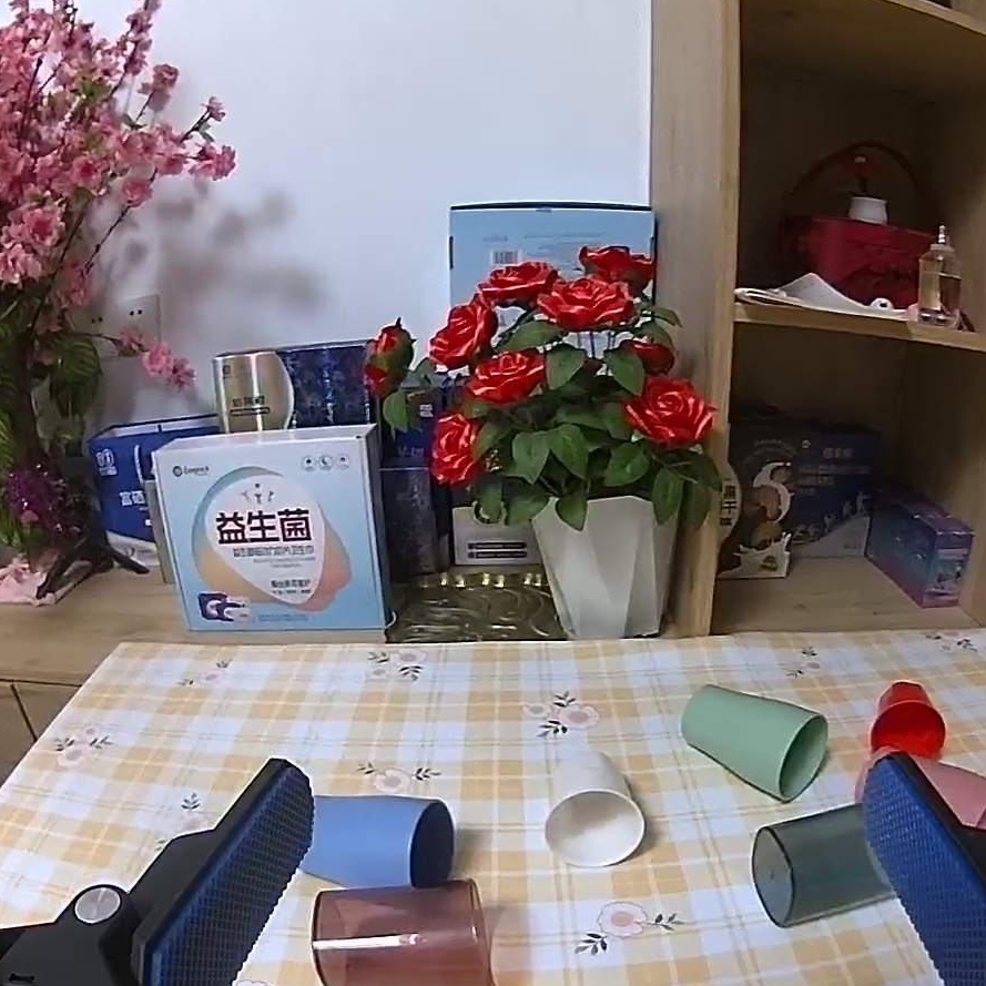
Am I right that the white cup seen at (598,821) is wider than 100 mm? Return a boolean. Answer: False
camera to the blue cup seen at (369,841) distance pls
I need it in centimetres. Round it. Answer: 37 cm.
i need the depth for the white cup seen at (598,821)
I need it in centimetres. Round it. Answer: 43 cm.
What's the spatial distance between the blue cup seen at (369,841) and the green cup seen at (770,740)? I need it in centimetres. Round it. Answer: 29 cm.
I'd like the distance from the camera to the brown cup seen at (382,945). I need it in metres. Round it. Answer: 0.30 m.
